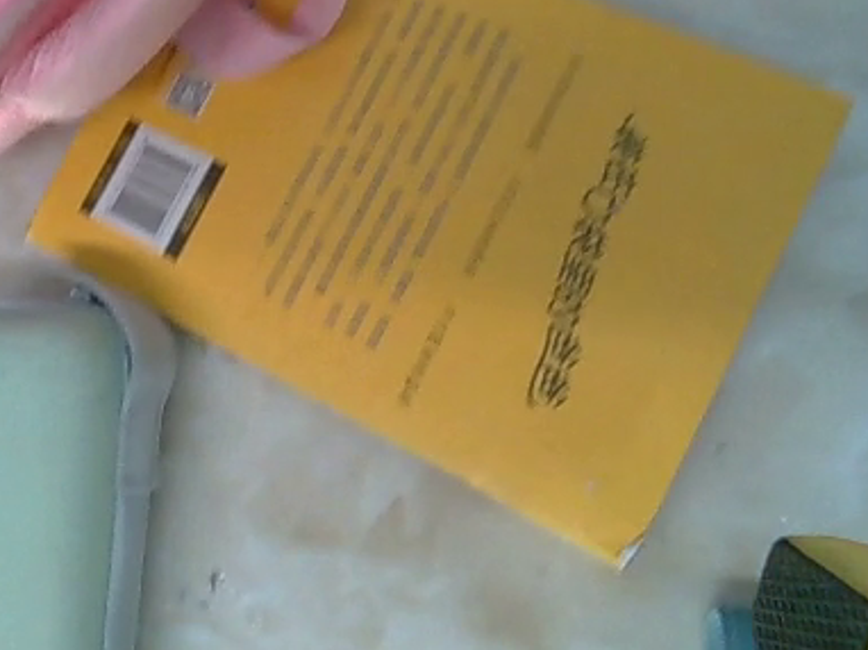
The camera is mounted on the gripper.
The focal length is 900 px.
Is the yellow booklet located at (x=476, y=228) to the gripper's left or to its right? right
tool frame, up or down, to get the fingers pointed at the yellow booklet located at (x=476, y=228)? down
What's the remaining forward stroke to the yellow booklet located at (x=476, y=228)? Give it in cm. 16.9 cm
